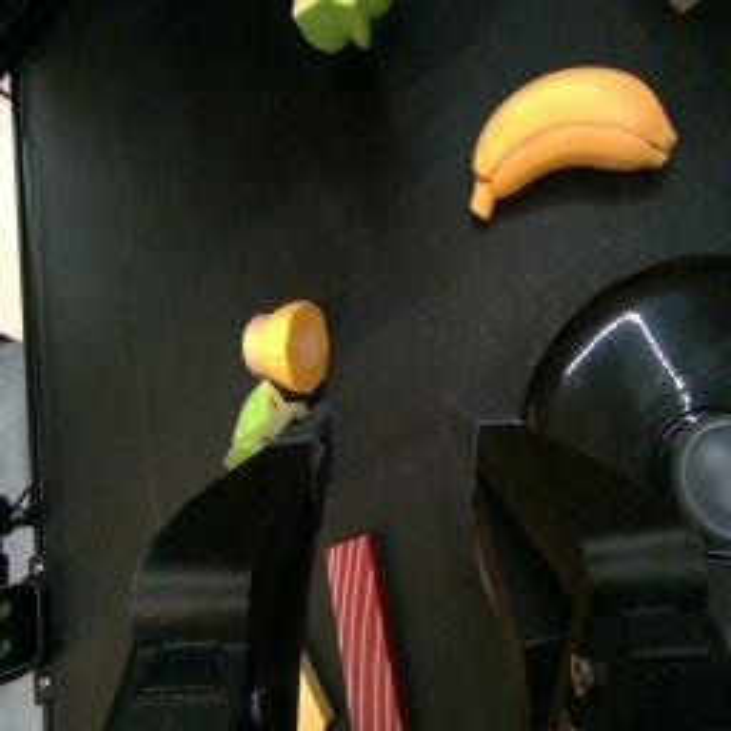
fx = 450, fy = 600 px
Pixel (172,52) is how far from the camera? It's about 39.1 cm away.
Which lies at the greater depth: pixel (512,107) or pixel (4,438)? I think pixel (4,438).
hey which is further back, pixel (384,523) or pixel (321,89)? Pixel (321,89), it's more distant.
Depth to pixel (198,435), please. I'd say 29.6 cm.
